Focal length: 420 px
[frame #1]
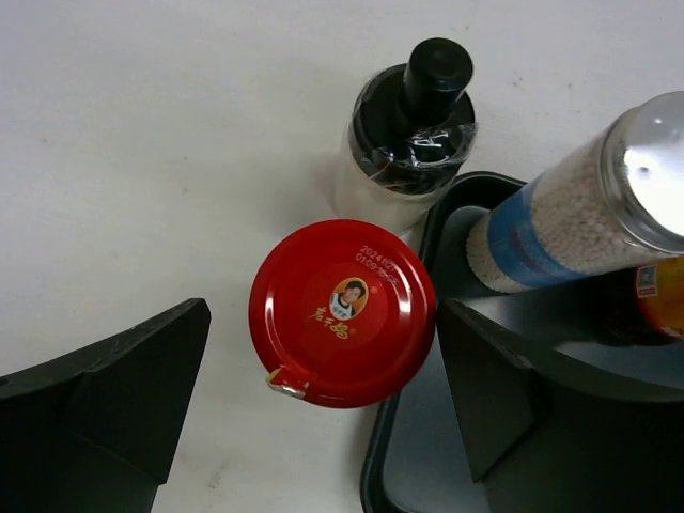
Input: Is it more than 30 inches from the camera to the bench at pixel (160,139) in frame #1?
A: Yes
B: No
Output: B
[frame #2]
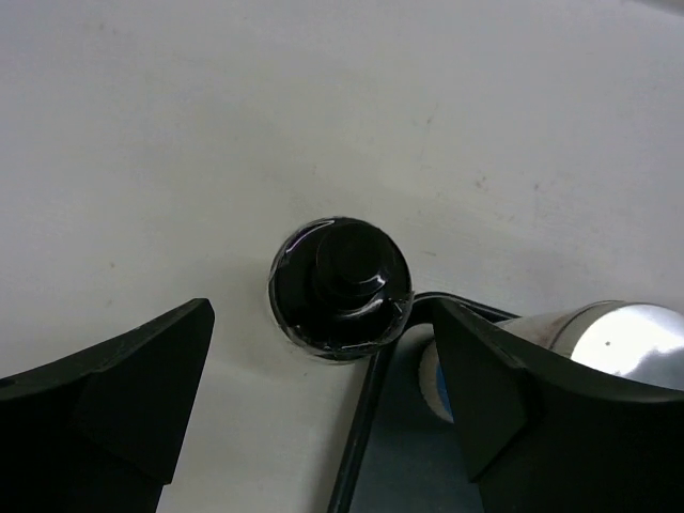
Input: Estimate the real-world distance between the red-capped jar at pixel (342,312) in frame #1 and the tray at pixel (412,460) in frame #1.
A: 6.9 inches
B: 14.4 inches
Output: A
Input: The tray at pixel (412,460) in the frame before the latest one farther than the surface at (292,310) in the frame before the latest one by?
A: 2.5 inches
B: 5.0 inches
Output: B
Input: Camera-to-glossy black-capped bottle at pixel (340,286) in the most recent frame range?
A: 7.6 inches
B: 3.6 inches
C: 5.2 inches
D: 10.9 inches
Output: C
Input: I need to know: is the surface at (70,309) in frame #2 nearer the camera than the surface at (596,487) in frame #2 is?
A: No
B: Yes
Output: A
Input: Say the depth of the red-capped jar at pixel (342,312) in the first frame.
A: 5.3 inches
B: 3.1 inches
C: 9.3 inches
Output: A
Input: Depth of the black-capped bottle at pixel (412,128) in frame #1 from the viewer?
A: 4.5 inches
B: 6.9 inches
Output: B
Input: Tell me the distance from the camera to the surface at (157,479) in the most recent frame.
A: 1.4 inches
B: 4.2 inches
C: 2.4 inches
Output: B
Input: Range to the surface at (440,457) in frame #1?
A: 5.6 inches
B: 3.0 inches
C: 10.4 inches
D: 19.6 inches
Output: C
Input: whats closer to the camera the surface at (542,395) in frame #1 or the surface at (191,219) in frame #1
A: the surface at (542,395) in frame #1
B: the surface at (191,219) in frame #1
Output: A
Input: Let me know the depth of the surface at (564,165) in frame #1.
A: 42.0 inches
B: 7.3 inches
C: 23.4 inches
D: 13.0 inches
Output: B
